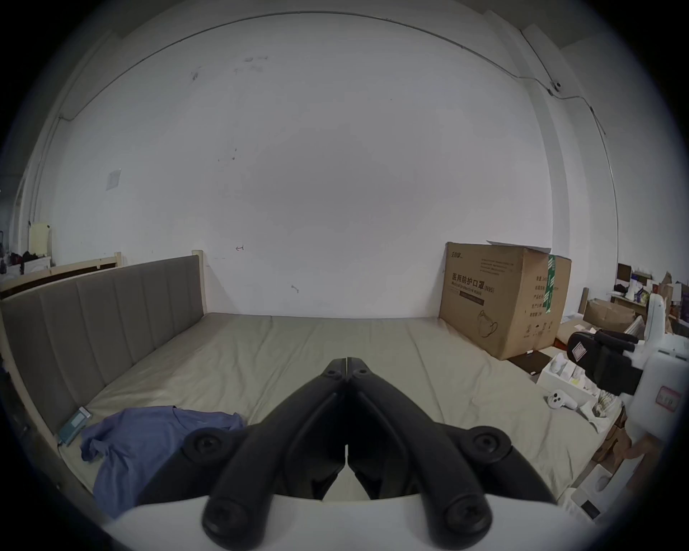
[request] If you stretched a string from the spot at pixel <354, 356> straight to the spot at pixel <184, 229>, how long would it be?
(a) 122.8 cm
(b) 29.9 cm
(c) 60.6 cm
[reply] (a) 122.8 cm
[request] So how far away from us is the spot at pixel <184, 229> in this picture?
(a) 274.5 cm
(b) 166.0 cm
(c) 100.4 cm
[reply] (c) 100.4 cm
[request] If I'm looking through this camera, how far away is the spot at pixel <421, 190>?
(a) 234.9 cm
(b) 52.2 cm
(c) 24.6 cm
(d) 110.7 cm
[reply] (d) 110.7 cm
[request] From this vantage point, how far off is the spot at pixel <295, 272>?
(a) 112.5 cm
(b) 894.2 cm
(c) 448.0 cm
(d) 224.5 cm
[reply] (a) 112.5 cm
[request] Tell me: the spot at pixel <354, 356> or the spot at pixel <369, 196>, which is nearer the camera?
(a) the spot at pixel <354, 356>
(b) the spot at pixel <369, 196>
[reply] (a) the spot at pixel <354, 356>
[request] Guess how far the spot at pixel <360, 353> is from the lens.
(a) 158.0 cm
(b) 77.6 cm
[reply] (b) 77.6 cm
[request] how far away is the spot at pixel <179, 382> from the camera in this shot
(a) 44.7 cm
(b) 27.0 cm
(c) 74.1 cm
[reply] (a) 44.7 cm
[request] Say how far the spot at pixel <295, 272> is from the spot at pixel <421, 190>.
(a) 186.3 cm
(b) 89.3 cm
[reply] (b) 89.3 cm
